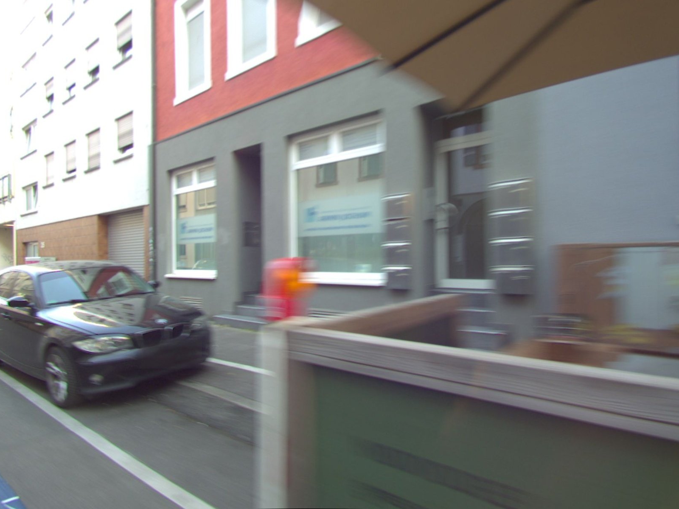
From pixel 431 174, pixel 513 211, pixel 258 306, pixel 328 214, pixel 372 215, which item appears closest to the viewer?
pixel 513 211

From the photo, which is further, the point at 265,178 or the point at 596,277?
the point at 265,178

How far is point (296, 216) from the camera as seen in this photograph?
743cm

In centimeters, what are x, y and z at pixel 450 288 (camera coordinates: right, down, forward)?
(159, 47, 626)

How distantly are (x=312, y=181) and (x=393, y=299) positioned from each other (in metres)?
2.81

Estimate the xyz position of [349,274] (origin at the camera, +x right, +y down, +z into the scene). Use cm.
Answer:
(16, 32, 718)

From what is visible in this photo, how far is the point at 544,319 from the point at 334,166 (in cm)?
408

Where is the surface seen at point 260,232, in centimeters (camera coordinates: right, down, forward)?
(-167, -45, 883)

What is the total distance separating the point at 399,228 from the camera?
5.86 m

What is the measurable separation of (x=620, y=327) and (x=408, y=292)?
242 centimetres

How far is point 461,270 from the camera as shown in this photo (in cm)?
619

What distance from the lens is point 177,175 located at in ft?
32.1

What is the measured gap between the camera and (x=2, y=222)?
744 inches

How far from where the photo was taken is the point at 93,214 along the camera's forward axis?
1264 cm

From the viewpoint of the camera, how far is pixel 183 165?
9.43 m

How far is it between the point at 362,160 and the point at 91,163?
10.2 meters

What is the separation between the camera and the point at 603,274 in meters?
4.31

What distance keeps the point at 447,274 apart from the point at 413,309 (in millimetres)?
847

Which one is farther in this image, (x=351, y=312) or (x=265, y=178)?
(x=265, y=178)

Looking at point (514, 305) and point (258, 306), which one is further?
point (258, 306)

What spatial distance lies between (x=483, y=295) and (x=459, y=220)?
1108mm

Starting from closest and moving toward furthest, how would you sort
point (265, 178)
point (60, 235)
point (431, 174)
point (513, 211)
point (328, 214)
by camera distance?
point (513, 211) → point (431, 174) → point (328, 214) → point (265, 178) → point (60, 235)

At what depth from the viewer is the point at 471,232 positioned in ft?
19.9
